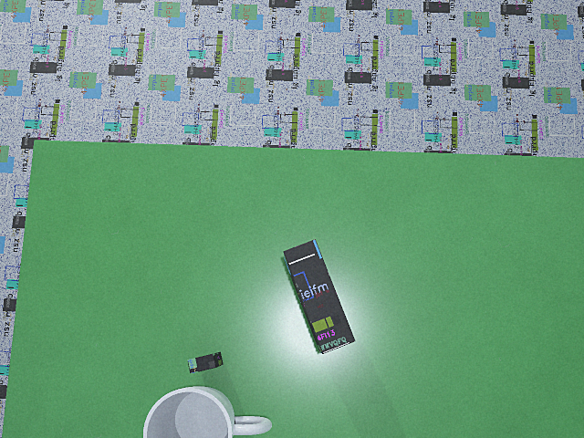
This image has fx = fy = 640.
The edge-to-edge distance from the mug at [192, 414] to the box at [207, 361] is 13 mm.
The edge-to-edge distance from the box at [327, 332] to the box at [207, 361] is 104 mm.
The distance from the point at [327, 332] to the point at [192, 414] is 188 mm.
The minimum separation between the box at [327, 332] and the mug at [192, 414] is 86 mm.
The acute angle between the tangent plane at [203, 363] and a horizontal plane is 0°.
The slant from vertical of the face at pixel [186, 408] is 90°.
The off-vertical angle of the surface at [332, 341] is 90°.
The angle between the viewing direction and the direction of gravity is 10°.
